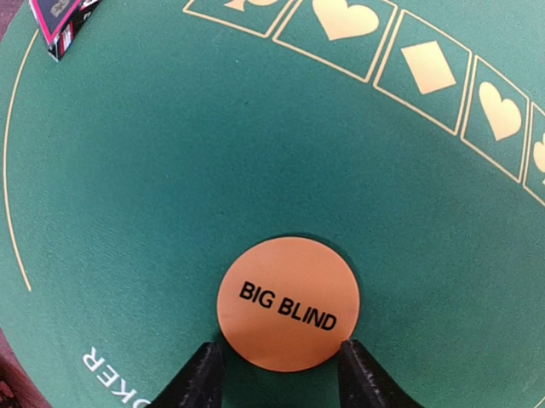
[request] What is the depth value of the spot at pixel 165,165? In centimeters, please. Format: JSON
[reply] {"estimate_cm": 9.9}
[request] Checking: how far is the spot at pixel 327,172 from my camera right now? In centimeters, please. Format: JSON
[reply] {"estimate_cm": 10.2}
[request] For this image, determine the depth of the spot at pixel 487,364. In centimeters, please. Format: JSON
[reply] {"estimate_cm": 9.7}
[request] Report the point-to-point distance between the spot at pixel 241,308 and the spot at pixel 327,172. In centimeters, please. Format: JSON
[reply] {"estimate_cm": 5.6}
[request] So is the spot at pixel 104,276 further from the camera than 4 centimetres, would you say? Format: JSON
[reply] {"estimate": true}
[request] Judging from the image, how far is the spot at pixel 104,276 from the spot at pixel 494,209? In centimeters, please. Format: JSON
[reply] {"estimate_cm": 16.5}
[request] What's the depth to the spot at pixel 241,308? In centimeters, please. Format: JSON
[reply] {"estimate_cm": 9.2}
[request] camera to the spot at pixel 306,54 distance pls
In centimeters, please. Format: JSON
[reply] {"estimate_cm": 10.6}
